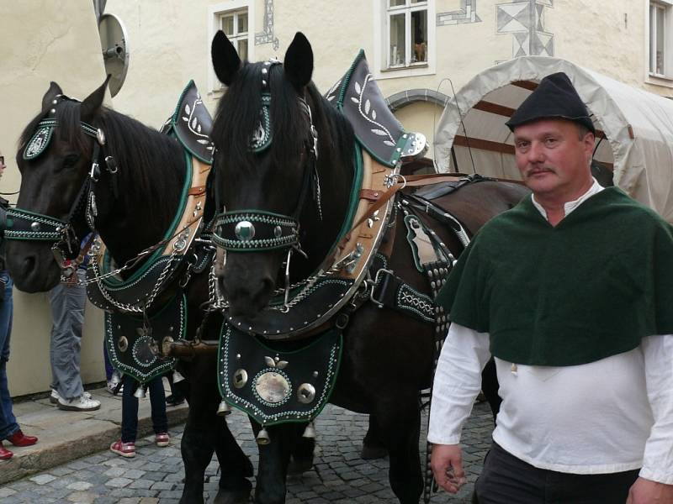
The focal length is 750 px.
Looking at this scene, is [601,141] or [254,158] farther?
[601,141]

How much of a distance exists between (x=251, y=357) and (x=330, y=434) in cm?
231

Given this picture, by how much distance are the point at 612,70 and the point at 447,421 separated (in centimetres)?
1067

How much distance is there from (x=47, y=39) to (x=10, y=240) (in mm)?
3209

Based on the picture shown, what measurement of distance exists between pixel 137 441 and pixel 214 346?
6.74ft

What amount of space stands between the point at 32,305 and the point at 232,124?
146 inches

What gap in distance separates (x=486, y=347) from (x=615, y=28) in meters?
10.8

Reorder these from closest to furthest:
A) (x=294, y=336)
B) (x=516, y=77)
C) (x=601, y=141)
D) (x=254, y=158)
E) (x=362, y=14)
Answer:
1. (x=254, y=158)
2. (x=294, y=336)
3. (x=516, y=77)
4. (x=601, y=141)
5. (x=362, y=14)

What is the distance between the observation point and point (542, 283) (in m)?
1.72

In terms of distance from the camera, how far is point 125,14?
1389 cm

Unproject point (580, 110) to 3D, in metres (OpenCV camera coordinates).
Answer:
(0.56, -0.33, 1.74)

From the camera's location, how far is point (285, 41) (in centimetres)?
1211

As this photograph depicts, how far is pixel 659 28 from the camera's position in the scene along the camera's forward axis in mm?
12633

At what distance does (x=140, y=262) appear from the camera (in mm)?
3227

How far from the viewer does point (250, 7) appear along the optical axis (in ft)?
40.8

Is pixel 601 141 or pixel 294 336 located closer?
pixel 294 336

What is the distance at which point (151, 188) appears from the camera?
10.7ft

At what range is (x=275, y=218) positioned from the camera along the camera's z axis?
2.12m

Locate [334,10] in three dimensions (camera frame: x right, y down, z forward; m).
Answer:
(-0.03, -3.72, 11.59)

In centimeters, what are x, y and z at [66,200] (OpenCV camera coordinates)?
(-106, -20, 295)

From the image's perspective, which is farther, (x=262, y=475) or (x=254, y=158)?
(x=262, y=475)

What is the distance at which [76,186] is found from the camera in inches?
118

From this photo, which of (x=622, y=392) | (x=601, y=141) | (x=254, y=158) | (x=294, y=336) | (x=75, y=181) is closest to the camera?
(x=622, y=392)
